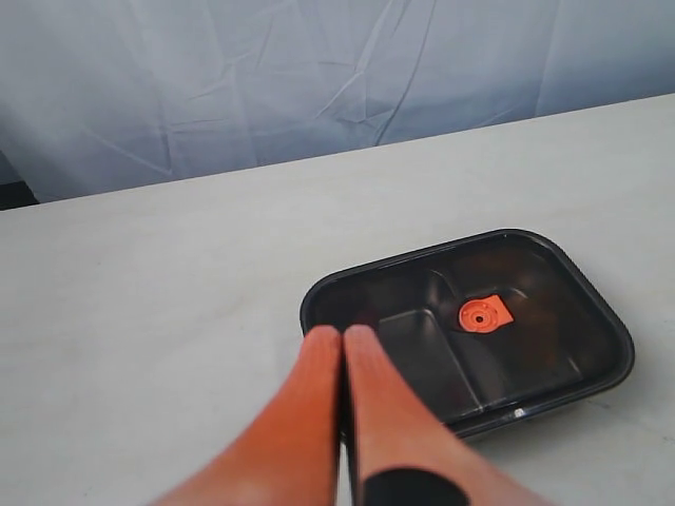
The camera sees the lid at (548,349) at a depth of forty-one centimetres.
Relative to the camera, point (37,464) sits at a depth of forty centimetres.
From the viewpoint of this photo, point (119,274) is fifty-three centimetres away.
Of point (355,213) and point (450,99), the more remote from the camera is point (450,99).
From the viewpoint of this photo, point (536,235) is forty-five centimetres away.
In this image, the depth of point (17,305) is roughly fifty-one centimetres.
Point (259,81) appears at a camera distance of sixty-four centimetres.
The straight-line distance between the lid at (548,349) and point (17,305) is forty-nine centimetres.
